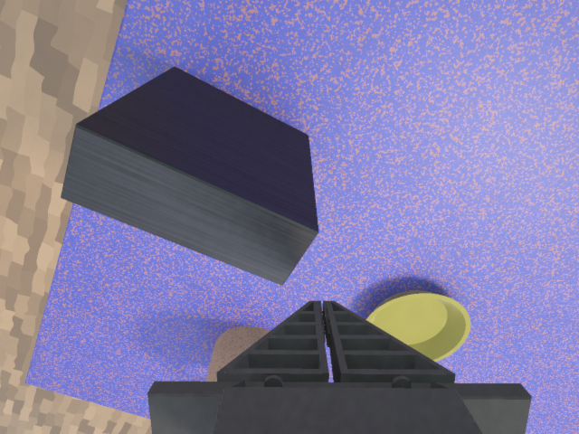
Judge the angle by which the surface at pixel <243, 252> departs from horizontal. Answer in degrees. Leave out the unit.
0
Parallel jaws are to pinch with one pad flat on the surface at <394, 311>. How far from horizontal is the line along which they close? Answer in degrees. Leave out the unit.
90
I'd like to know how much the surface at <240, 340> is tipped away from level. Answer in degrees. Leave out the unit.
89
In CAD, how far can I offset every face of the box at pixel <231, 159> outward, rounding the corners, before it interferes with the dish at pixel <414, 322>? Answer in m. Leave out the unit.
0.158
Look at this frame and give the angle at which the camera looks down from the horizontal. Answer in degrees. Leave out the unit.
58
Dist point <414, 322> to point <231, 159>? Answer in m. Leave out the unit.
0.294
